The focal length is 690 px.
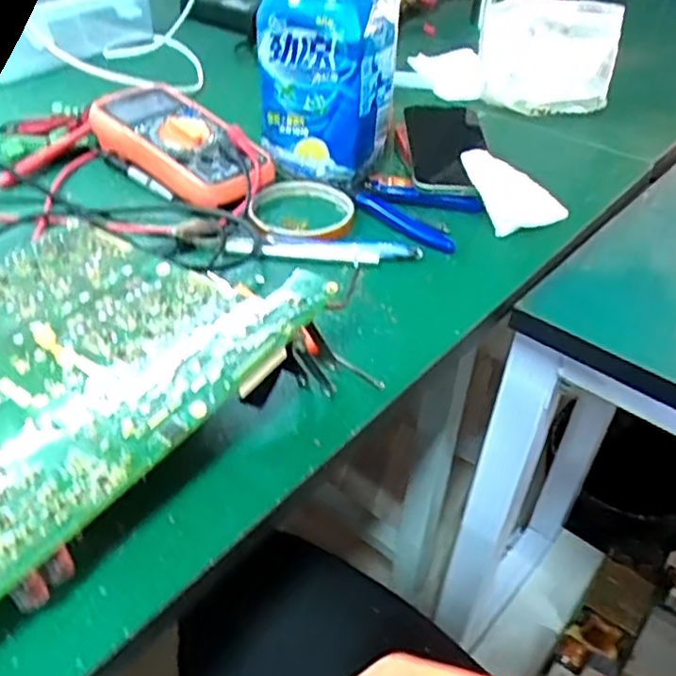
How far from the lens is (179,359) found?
33.5 centimetres

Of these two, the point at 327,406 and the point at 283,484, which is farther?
the point at 327,406

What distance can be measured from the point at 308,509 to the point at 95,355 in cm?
78.1

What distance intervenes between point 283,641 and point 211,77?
60.3 cm

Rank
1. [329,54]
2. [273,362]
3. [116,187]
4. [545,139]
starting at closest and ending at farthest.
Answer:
[273,362], [329,54], [116,187], [545,139]

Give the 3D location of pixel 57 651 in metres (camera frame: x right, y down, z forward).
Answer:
(-0.114, 0.127, 0.279)

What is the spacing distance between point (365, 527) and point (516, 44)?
0.71 meters

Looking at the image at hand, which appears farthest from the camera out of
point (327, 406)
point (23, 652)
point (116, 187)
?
point (116, 187)

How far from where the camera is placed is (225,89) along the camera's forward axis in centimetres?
76.5

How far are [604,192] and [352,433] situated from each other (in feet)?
1.58

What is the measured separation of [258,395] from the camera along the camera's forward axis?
0.36 metres

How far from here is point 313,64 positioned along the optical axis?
0.53 m

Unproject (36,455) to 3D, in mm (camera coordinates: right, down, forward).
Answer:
(-129, 50, 296)

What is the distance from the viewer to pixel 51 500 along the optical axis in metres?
0.28

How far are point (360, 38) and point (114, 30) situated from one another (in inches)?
19.46

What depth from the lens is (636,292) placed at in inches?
21.80

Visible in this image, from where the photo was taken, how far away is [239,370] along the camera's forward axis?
0.33 meters

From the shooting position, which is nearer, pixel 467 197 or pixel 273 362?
pixel 273 362

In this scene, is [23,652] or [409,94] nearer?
[23,652]

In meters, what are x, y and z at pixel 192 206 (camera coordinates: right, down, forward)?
(-0.116, -0.106, 0.554)

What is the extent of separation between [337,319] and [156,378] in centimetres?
15.2

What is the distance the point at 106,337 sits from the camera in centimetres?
35.3

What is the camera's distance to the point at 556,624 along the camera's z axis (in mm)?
918
